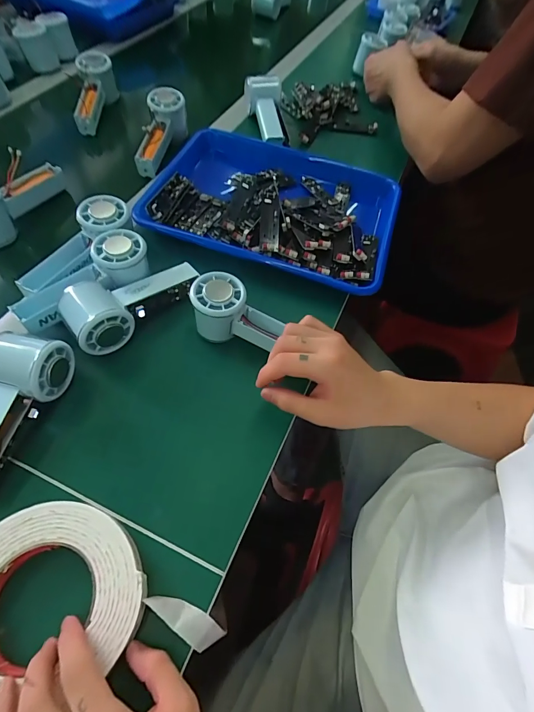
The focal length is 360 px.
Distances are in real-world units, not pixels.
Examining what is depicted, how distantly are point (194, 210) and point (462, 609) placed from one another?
535 mm

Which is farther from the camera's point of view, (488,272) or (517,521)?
(488,272)

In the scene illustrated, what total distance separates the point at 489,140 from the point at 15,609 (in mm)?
707

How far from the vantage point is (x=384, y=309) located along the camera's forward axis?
0.816 m

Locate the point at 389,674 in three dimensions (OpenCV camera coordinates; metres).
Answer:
(0.119, 0.308, 0.352)

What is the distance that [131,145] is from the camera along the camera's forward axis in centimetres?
73.6

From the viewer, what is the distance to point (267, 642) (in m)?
0.467

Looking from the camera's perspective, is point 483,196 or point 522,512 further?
point 483,196

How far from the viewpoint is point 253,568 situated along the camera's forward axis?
30.63 inches

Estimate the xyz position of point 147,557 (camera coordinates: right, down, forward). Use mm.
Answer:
(-99, 166, 301)

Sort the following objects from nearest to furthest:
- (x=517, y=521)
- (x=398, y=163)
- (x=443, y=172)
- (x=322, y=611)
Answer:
(x=517, y=521)
(x=322, y=611)
(x=443, y=172)
(x=398, y=163)

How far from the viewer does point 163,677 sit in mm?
246

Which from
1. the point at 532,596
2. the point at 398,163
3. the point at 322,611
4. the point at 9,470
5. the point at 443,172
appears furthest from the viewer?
the point at 398,163

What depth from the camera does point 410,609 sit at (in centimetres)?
33.8

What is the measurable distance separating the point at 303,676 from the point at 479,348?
736mm

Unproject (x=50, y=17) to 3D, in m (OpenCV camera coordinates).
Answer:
(-0.393, -0.615, 0.662)

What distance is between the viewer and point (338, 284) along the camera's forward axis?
443mm

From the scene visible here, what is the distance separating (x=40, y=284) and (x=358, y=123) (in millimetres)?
609

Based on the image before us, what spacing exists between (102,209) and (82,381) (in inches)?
8.06

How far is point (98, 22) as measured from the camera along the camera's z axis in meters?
0.752

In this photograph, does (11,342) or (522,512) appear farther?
(11,342)

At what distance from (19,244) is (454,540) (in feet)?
2.073

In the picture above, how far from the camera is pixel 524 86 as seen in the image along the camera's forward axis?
412mm
